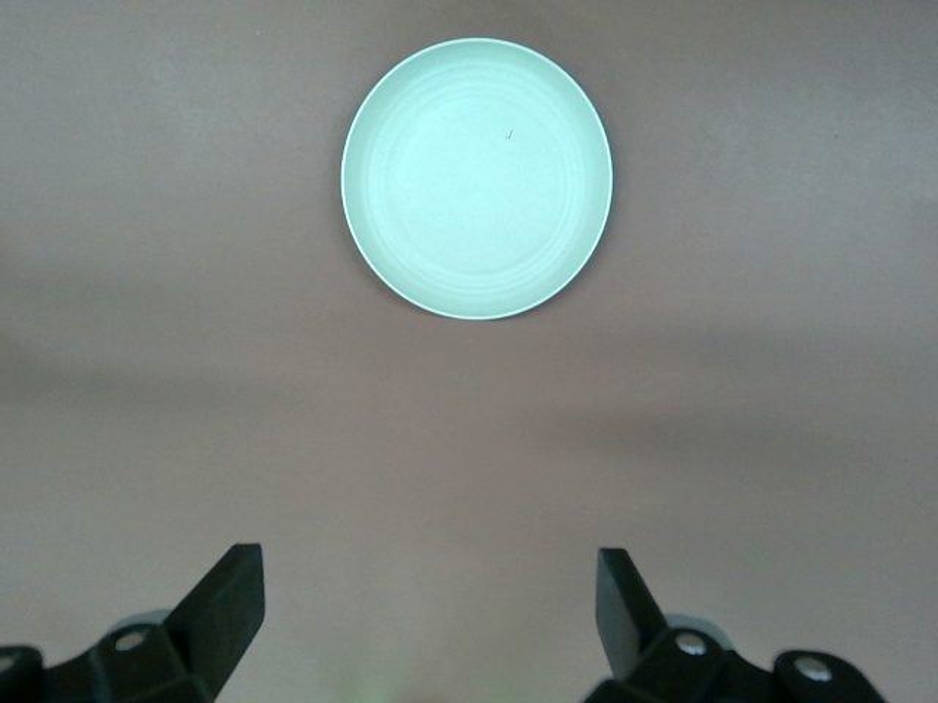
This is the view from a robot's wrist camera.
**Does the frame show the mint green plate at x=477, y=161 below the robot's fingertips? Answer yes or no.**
No.

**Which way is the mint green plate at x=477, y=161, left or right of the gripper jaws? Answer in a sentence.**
To reach the mint green plate at x=477, y=161, the hand has to go right.

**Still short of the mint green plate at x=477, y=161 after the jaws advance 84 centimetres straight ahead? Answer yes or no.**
No

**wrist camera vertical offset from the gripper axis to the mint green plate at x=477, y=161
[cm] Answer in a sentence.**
In the eye-in-hand camera, the up/down gap between the gripper's aim and the mint green plate at x=477, y=161 is 18.6 centimetres up.

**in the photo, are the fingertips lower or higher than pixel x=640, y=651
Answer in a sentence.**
The fingertips are higher in the photo.

